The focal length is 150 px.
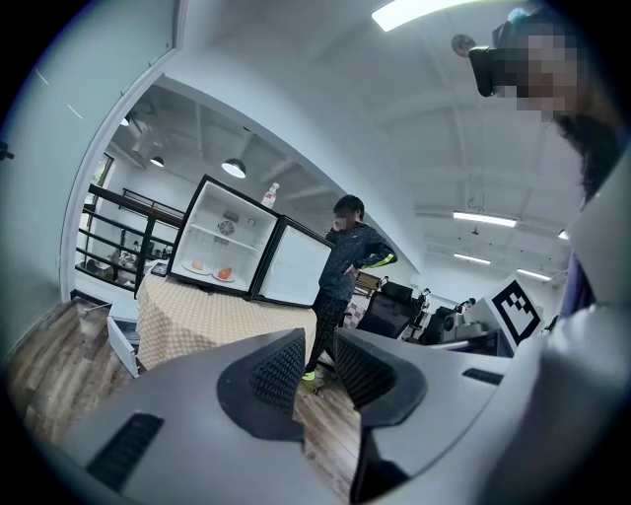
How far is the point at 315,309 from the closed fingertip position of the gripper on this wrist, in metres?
0.960

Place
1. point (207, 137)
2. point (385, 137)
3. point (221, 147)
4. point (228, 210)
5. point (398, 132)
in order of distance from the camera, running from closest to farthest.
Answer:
point (228, 210) → point (398, 132) → point (385, 137) → point (207, 137) → point (221, 147)

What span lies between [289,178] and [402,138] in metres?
3.352

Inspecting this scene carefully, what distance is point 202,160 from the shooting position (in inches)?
139.22

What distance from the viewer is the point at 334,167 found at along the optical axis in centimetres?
184.3

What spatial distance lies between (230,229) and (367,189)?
7.504ft

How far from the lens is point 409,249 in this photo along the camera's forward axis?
157.13 inches

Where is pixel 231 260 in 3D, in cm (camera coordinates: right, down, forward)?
(-51.7, 4.3, 82.6)

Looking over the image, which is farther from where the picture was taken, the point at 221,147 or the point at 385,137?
the point at 221,147

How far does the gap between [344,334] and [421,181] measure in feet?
12.430

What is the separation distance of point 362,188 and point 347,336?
2.558 m

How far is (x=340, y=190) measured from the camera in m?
2.018

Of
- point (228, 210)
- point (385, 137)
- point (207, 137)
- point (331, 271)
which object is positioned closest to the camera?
point (228, 210)

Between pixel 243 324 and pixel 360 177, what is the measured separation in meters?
2.487

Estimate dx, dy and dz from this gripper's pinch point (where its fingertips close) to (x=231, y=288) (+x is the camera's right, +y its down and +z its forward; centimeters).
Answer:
(-43.3, 11.9, 56.1)

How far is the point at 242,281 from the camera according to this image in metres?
0.775

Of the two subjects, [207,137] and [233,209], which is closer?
[233,209]

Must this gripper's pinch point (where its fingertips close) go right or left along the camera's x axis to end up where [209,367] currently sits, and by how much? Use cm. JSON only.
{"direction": "left", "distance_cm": 5.5}

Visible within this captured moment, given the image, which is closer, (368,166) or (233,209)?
(233,209)

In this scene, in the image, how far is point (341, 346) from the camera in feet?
0.317

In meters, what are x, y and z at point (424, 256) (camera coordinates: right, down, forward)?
(4.273, 0.123, 5.167)

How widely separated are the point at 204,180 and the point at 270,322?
26.76 inches

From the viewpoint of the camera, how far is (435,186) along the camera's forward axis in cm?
257.0

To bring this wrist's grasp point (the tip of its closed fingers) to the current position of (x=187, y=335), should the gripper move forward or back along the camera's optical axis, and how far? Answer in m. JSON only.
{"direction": "forward", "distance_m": 0.221}

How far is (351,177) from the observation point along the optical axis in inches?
81.79

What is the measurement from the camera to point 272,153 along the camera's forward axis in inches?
136.23

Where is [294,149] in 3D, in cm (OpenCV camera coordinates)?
(-25.1, -116.8, 145.3)
